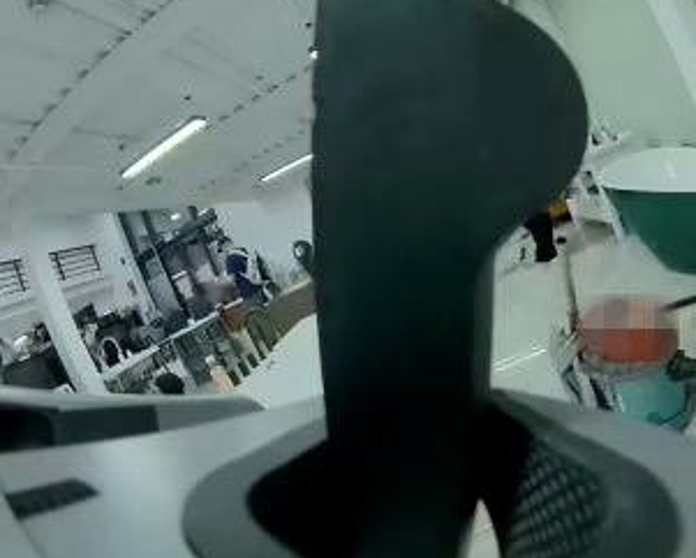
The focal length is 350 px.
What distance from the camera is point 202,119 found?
3.11 m

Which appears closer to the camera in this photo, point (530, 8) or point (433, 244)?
point (433, 244)

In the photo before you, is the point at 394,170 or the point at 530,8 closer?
the point at 394,170

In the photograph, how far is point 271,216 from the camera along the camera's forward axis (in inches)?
242.21

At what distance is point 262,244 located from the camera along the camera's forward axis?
631.2 centimetres

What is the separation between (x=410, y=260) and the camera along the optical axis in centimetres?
6.3

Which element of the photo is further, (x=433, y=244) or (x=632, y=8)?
(x=632, y=8)

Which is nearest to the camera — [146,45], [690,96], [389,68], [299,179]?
[389,68]

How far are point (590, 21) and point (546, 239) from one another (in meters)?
2.04

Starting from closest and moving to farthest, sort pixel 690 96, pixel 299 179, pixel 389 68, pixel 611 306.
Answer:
pixel 389 68 → pixel 611 306 → pixel 690 96 → pixel 299 179

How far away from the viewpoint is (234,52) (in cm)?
272.0

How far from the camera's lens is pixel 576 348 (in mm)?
934

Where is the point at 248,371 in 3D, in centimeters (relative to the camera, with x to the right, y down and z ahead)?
(-54.5, 50.4, 196.2)

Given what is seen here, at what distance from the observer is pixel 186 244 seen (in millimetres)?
6086

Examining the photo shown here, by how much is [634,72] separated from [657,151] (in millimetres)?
782

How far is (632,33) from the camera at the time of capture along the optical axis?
5.212 feet

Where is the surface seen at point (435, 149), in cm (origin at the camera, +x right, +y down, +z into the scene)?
(1.5, -2.3, 5.9)

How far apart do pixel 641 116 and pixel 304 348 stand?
122.41 inches

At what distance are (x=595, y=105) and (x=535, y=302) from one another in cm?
226.4

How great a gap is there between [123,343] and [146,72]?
3363mm

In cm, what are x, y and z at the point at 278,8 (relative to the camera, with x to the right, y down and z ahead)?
(-66.3, -207.4, 230.6)

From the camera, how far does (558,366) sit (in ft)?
3.15

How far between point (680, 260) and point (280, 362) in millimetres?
2250
